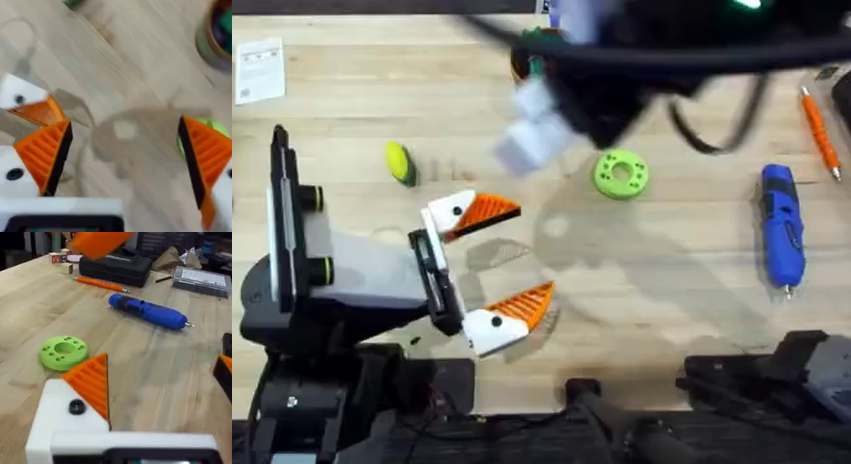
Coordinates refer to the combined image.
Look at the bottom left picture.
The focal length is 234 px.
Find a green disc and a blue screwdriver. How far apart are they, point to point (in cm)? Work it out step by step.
Green disc: pixel (63, 353), depth ≈ 44.4 cm
Blue screwdriver: pixel (148, 310), depth ≈ 56.8 cm
Gap across the image ≈ 21.0 cm
Depth gap = 56.8 - 44.4 = 12.4 cm
Total distance = √(gap across the image² + depth gap²) = √(21.0² + 12.4²) = 24.4 cm
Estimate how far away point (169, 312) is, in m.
0.551
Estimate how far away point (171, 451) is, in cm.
9.9
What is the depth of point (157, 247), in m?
1.506
